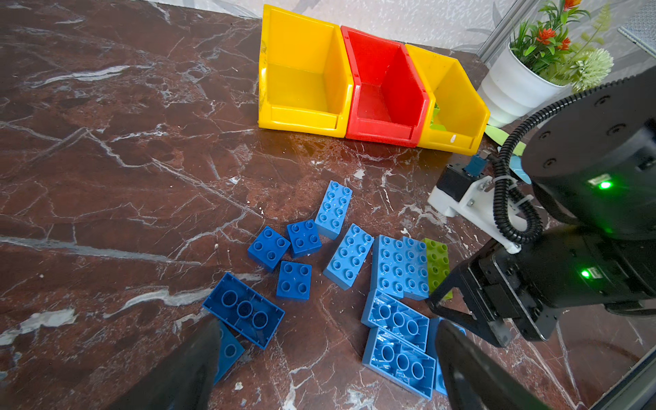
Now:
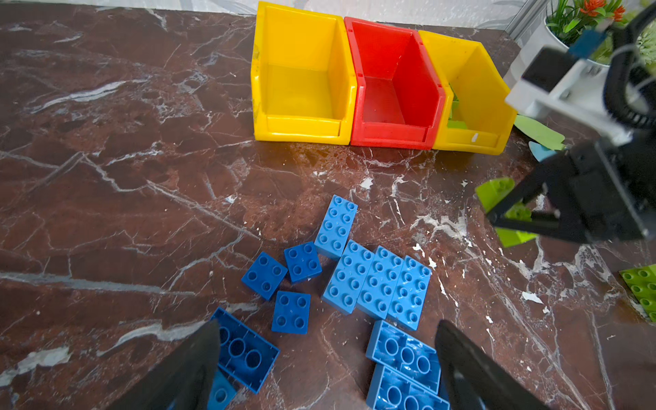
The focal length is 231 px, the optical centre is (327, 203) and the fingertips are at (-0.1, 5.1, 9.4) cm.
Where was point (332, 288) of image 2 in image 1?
[335, 262]
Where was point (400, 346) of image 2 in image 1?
[392, 312]
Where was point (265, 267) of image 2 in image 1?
[271, 238]
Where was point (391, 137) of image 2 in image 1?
[382, 133]
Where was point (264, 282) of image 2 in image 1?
[270, 251]
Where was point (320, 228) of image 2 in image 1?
[320, 208]
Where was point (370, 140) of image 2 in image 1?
[363, 135]
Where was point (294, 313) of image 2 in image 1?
[297, 280]
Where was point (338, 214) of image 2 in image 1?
[336, 197]
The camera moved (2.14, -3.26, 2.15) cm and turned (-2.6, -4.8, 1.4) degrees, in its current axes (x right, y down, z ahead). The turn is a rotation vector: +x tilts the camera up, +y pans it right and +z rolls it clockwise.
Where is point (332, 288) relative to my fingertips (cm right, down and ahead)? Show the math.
Same point in image 1: (335, 262)
Lens distortion: small
Corrected for the turn = (335, 262) rotated by (2.6, 4.8, -1.4) degrees = (356, 251)
Parallax in y = 251 - 288 = -37 px
Pixels from centre = 251 - 203 = 48 px
Depth = (focal length * move down - pixels from centre * move ahead) / parallax = (231 * (-3.26) - 48 * 2.15) / (-37) = (-753.06 - 103.2) / (-37) = -856.26 / (-37) = 23.1 cm
Right of the camera ≈ 0.5 cm
Down from the camera ≈ 7.9 cm
Offset = (right, down, depth) - fingertips = (0.5, 7.9, 23.1) - (-0.1, 5.1, 9.4) = (0.6, 2.8, 13.7) cm
Would the fingertips close on that exact spot? no
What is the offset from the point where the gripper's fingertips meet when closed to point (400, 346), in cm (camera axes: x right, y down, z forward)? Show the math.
Same point in image 1: (392, 312)
Lens distortion: small
Corrected for the turn = (392, 312) rotated by (2.6, 4.8, -1.4) degrees = (414, 300)
Parallax in y = 300 - 346 = -46 px
Pixels from centre = 300 - 203 = 97 px
Depth = (focal length * move down - pixels from centre * move ahead) / parallax = (231 * (-3.26) - 97 * 2.15) / (-46) = (-753.06 - 208.55) / (-46) = -961.61 / (-46) = 20.9 cm
Right of the camera ≈ 6.7 cm
Down from the camera ≈ 12.1 cm
Offset = (right, down, depth) - fingertips = (6.7, 12.1, 20.9) - (-0.1, 5.1, 9.4) = (6.8, 7.0, 11.5) cm
Would the fingertips close on that exact spot? no
